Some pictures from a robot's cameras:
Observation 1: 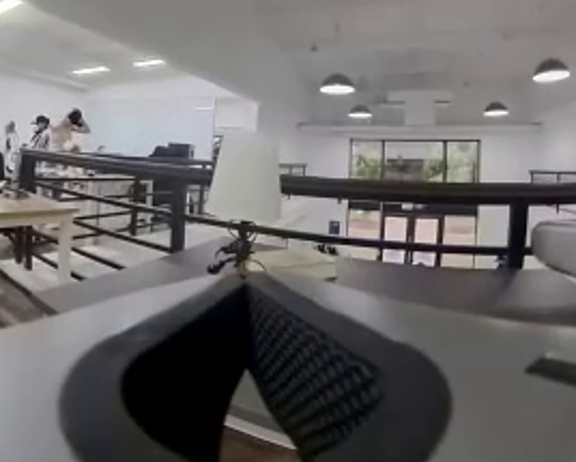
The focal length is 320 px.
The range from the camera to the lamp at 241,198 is 63 cm.
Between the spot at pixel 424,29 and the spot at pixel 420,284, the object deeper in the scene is the spot at pixel 424,29.
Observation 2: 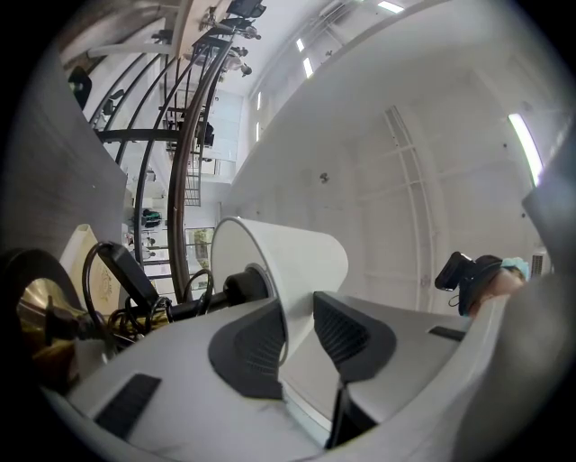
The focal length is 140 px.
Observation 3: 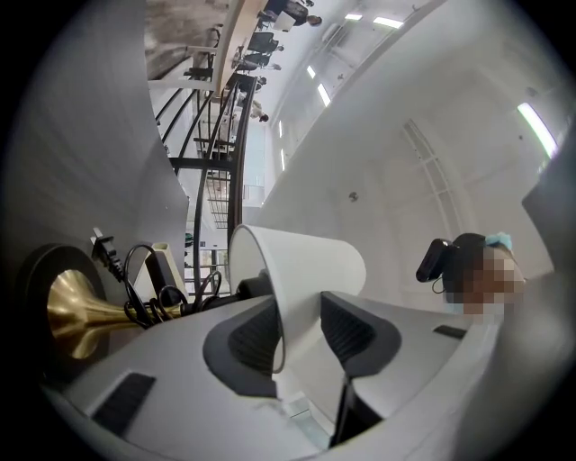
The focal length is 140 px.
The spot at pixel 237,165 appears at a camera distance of 77 cm.
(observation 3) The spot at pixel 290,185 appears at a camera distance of 338 cm.
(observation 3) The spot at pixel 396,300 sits 202 cm from the camera.
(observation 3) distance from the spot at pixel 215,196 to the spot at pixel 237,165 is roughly 382 cm
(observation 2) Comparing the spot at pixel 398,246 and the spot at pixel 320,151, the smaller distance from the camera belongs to the spot at pixel 398,246.
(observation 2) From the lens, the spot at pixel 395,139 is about 156 cm away.
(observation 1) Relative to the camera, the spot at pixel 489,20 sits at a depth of 384 cm.
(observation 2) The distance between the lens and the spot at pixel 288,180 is 381 cm.
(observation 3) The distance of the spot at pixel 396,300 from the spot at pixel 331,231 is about 224 cm.
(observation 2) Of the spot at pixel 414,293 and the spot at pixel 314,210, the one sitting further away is the spot at pixel 314,210.
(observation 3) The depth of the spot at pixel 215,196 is 388 cm.
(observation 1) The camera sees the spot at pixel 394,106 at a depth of 581 cm.
